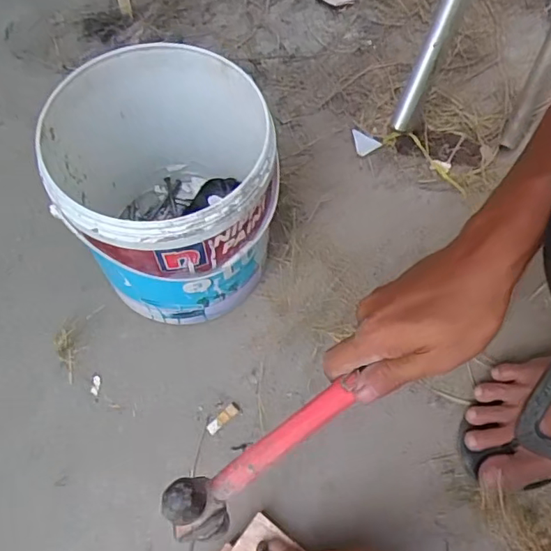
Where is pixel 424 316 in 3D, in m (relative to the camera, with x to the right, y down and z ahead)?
(0.095, 0.027, 0.344)

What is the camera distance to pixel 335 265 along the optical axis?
557mm

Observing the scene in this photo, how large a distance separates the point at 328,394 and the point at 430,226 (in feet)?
0.906

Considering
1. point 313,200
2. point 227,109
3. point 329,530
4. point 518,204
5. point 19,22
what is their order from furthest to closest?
1. point 19,22
2. point 313,200
3. point 227,109
4. point 329,530
5. point 518,204

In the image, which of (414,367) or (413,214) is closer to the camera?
(414,367)

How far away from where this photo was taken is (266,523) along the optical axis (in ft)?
1.489

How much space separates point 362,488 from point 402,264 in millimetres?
224

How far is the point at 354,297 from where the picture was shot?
544 mm

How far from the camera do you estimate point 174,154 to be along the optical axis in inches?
21.79

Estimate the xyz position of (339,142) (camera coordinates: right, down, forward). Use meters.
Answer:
(0.073, -0.151, 0.613)

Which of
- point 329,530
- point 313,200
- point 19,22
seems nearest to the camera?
point 329,530

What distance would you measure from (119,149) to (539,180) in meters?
0.362

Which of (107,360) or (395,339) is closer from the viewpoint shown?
(395,339)

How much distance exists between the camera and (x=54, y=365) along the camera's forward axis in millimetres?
508

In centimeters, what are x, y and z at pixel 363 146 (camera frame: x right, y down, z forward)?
(9.9, -14.5, 60.7)

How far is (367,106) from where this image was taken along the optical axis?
24.59 inches

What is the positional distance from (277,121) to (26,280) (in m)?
0.321

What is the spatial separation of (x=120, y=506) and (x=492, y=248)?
1.234 ft

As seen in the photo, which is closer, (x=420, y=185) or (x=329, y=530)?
(x=329, y=530)

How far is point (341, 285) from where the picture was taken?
1.801 feet

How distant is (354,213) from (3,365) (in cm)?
38.4

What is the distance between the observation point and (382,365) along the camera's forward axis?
36.0 centimetres

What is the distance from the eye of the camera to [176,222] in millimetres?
365
